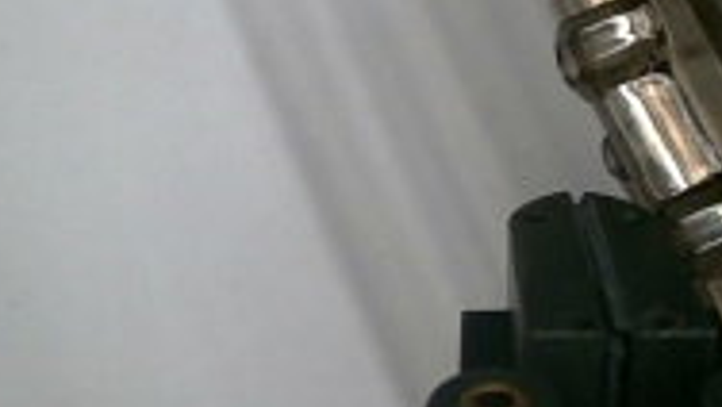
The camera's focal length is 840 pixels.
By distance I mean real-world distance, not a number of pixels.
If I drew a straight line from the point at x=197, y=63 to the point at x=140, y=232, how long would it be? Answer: ~4.0 cm
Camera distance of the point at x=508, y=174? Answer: ~18.6 cm
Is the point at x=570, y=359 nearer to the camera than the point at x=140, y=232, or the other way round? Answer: The point at x=570, y=359
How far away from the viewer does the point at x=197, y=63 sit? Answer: ~19.8 cm
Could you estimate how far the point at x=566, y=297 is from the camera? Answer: ~8.0 cm
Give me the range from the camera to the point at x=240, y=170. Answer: ~19.1 cm
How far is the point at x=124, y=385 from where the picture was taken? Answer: ~18.1 cm
